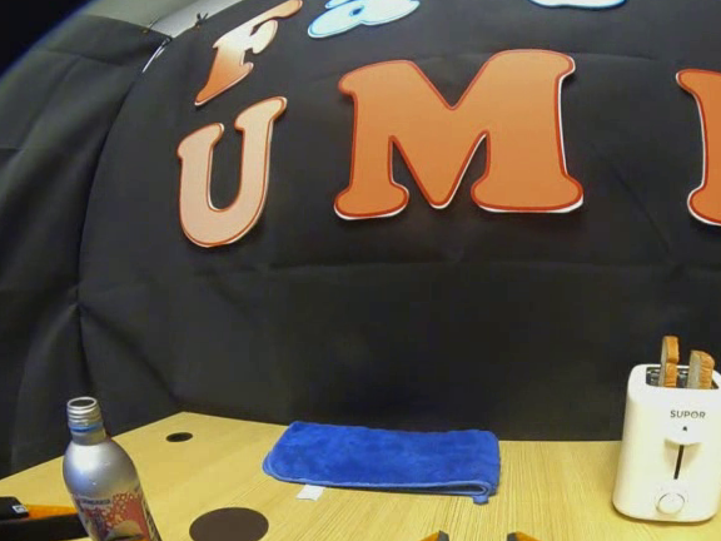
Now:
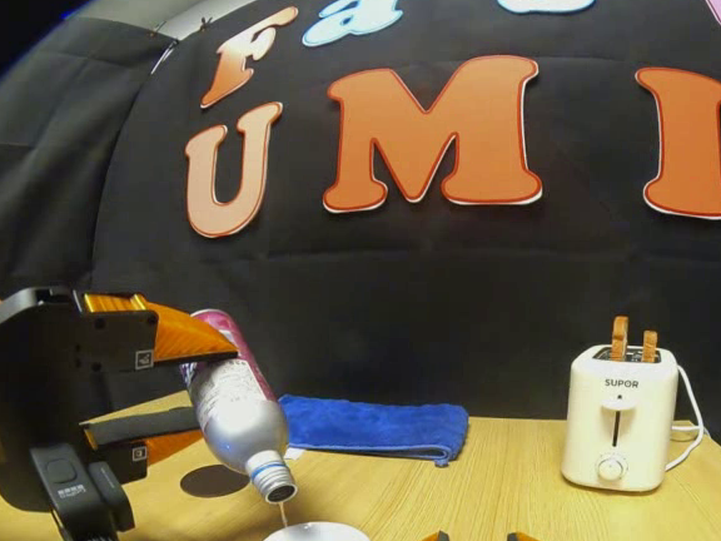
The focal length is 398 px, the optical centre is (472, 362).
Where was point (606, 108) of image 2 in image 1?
[646, 110]
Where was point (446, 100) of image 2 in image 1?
[474, 96]
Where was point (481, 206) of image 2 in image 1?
[515, 213]
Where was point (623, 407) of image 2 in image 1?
[690, 440]
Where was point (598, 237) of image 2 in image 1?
[641, 249]
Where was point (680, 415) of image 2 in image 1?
hidden
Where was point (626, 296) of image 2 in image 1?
[669, 312]
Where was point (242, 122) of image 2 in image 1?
[240, 119]
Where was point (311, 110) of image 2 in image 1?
[319, 105]
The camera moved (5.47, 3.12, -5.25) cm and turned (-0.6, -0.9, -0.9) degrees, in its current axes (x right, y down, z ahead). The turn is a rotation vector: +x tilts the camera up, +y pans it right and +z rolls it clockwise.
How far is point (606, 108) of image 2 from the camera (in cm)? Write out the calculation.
Match in image 1: (646, 110)
Lens distortion: too large to triangulate
Depth by eye ≈ 45.3 cm
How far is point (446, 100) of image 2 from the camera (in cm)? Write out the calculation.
Match in image 1: (474, 96)
Lens distortion: too large to triangulate
Depth by eye ≈ 49.6 cm
